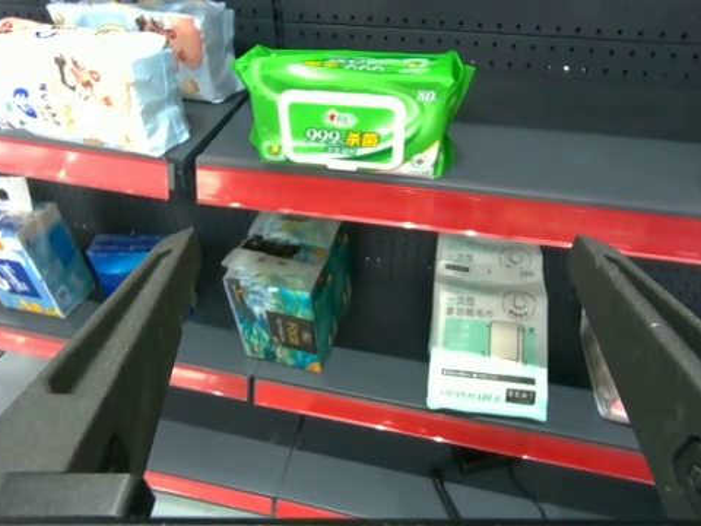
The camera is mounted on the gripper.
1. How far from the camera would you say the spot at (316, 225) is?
74.0 centimetres.
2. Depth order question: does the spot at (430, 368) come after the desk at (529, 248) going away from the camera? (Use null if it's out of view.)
null
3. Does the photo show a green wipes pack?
Yes.
